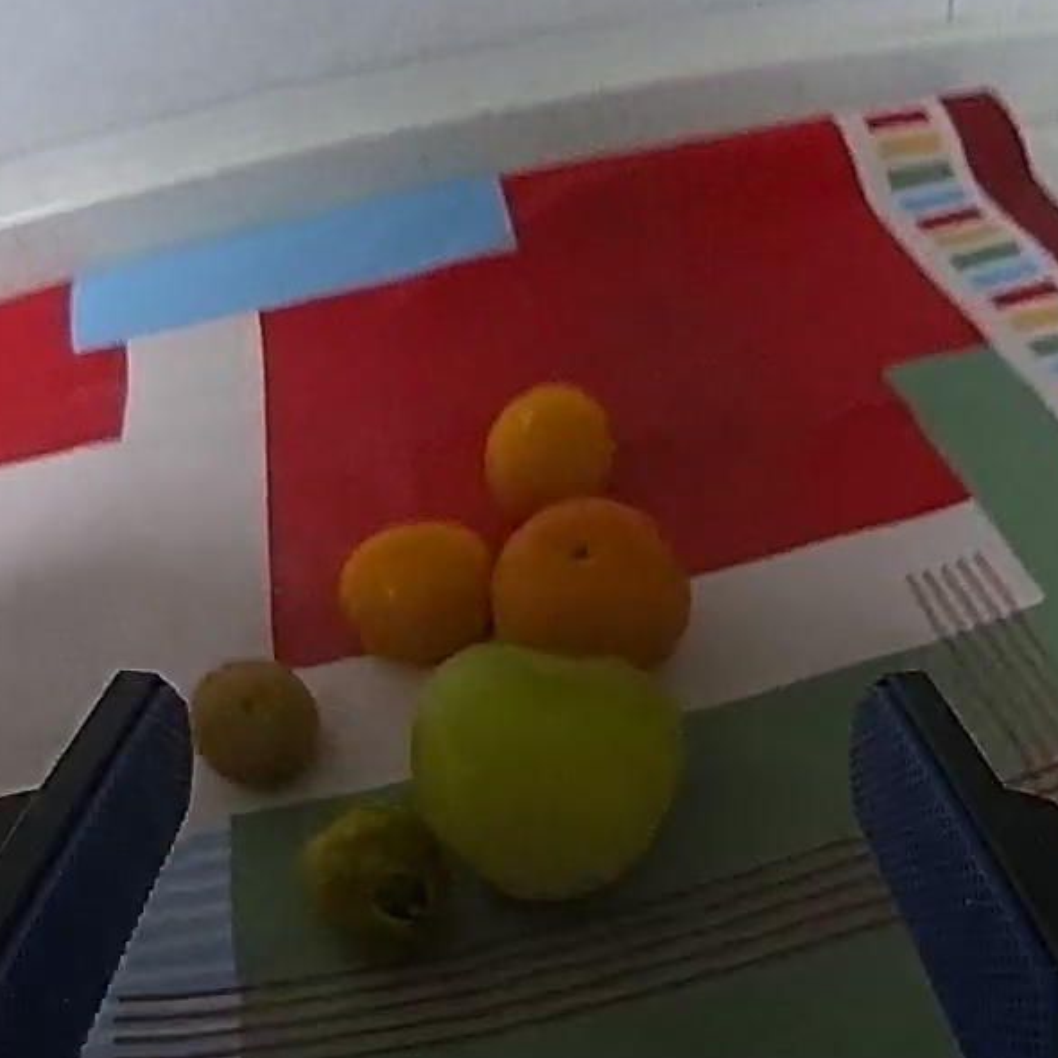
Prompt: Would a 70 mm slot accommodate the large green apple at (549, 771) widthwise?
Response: yes

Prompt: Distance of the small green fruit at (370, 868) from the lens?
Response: 180 mm

